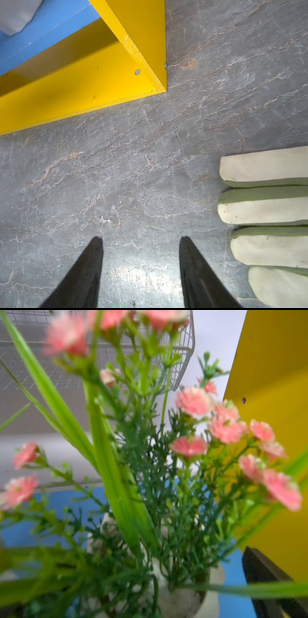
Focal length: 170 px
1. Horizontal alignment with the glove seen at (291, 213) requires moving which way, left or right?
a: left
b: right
b
